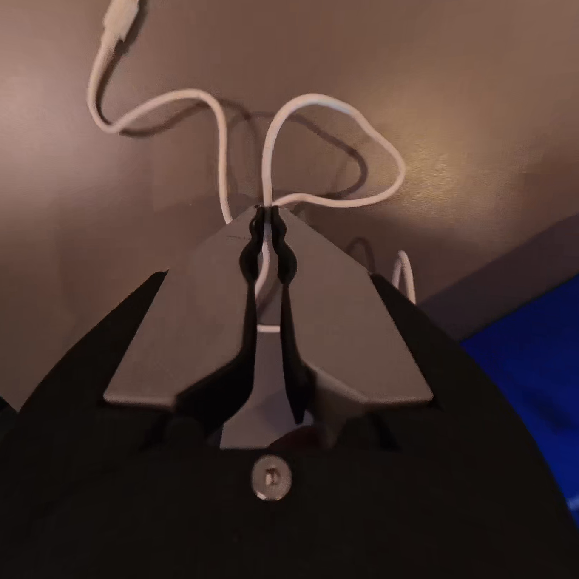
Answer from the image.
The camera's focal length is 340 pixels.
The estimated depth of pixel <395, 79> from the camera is 6.4 inches.
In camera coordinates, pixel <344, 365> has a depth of 2.9 inches.
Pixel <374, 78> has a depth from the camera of 6.4 inches.
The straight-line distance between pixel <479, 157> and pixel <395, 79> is 2.4 inches.
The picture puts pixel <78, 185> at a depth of 6.9 inches.
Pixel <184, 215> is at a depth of 7.3 inches.
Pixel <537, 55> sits 6.3 inches from the camera.
